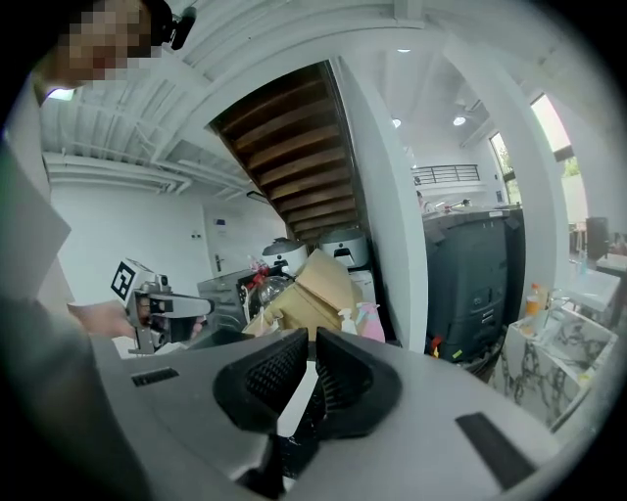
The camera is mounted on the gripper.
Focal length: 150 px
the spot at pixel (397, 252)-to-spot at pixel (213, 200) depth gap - 5.0 ft
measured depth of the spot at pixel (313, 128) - 4.4 ft
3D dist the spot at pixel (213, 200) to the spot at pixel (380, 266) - 10.1 ft
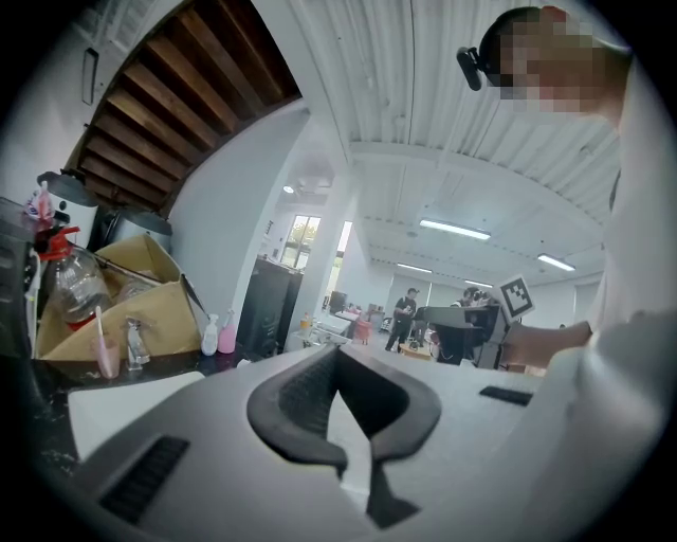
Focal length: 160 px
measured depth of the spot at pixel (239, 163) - 3.9 ft
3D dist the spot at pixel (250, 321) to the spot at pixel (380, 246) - 11.9 ft
